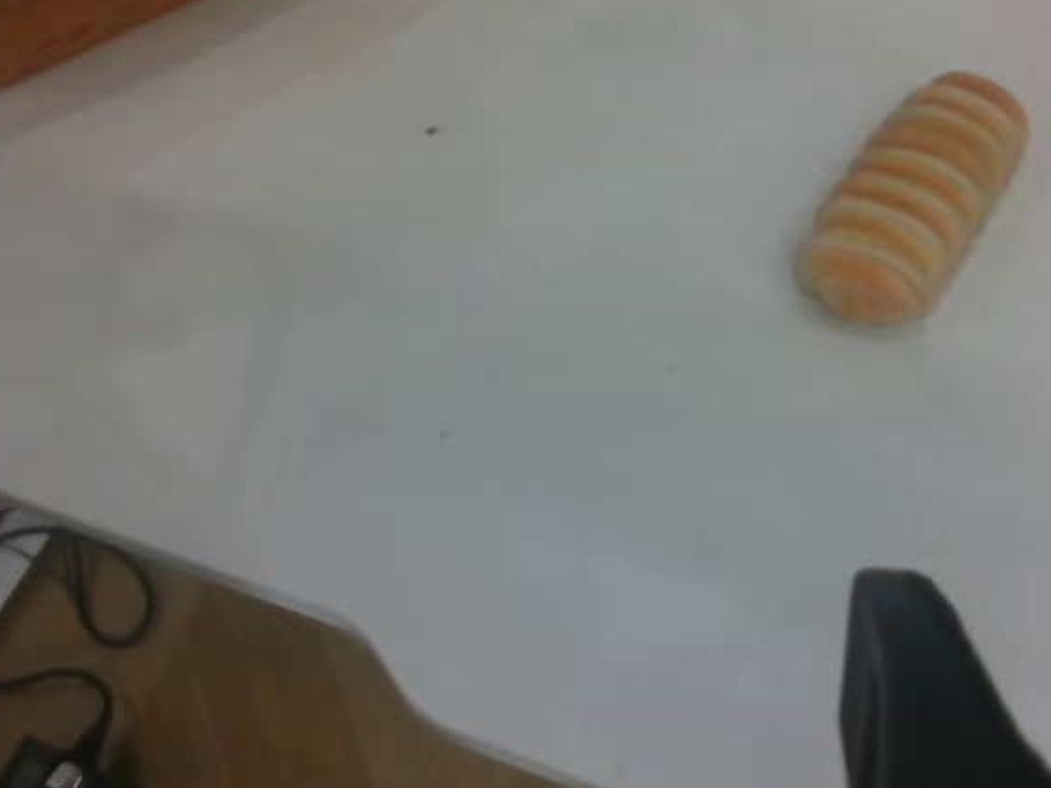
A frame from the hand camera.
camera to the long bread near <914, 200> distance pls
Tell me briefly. 0.487 m or so.
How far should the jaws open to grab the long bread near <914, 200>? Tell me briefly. It's about 0.063 m across.
